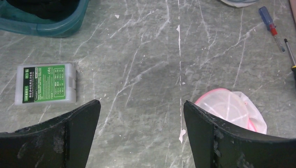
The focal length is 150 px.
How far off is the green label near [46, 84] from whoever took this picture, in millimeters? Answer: 309 mm
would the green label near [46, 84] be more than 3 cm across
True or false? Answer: True
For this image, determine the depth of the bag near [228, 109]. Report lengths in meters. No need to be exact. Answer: 0.35 m
